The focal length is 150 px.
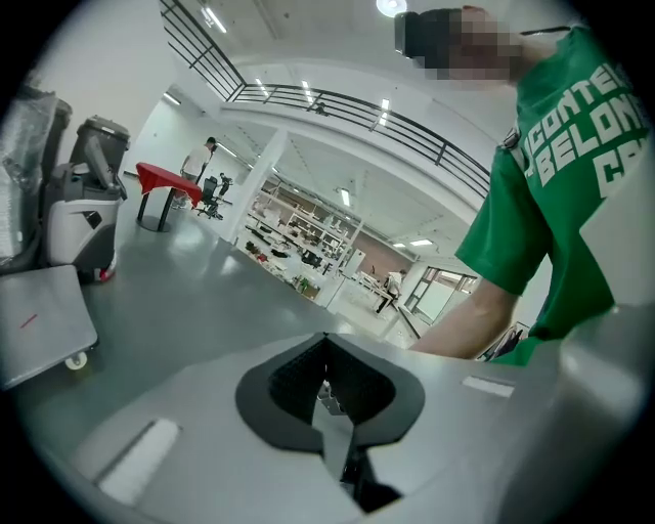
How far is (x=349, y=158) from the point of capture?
2325mm

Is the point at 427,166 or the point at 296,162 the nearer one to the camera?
the point at 427,166

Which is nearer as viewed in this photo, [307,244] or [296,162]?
[307,244]

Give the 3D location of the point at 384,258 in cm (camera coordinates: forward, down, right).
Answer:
(670.5, 6.0, 252.3)

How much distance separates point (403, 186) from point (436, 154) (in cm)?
94.1

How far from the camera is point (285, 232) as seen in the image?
2.48m

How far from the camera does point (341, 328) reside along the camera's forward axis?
2.16 meters

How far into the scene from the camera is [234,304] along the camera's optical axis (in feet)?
4.52

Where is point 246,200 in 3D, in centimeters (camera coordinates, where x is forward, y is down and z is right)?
(250.1, -102.9, -147.6)

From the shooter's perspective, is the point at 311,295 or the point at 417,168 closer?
the point at 417,168

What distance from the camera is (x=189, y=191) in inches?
59.67

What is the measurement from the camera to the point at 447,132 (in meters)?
2.13

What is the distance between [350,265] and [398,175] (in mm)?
5300

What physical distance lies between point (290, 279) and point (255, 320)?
1618 mm

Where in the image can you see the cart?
(47, 321)

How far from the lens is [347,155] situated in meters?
2.26

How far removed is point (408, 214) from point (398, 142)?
185.3cm

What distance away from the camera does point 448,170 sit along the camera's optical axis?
209.5 cm
